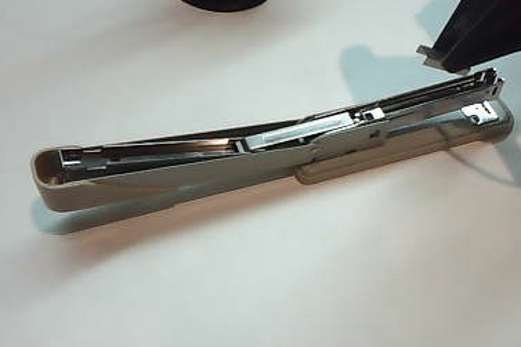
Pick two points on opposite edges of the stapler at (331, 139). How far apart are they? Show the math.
Actual span ≈ 29.4 cm
Opposite edges: (39, 193), (508, 107)
Apparent span = √((508 - 39)² + (193 - 107)²) = 477 px
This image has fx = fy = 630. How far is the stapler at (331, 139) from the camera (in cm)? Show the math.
Depth = focal length · actual span / apparent span = 630 · 29.4 / 477 = 38.8 cm
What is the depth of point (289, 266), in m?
0.340
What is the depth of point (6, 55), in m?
0.410
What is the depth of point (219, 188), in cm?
36.5
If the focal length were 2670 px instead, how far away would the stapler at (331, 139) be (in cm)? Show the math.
Depth = focal length · actual span / apparent span = 2670 · 29.4 / 477 = 164.6 cm
